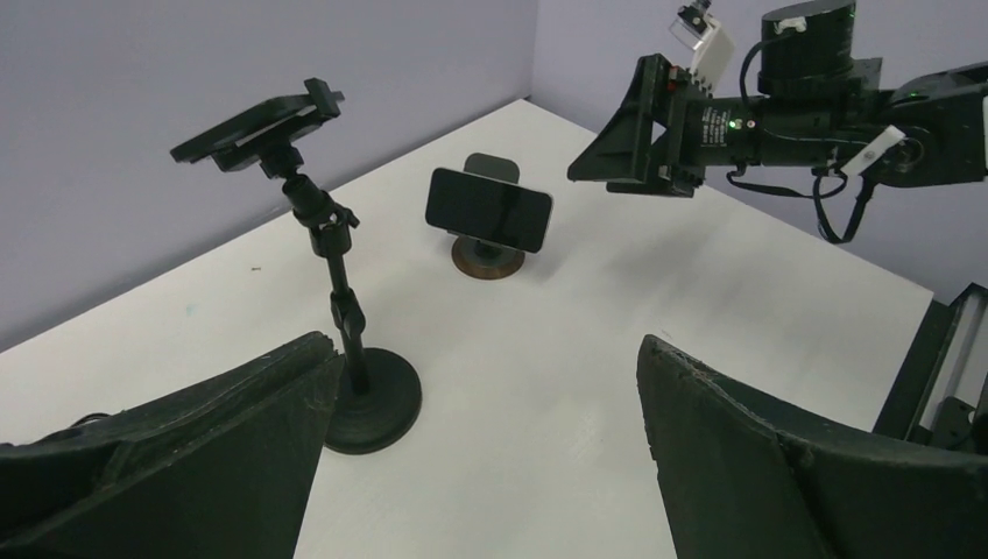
- In 3D, how far are the fingertips from the phone @ (x=488, y=210)? Report lengths in metres.
- 0.435 metres
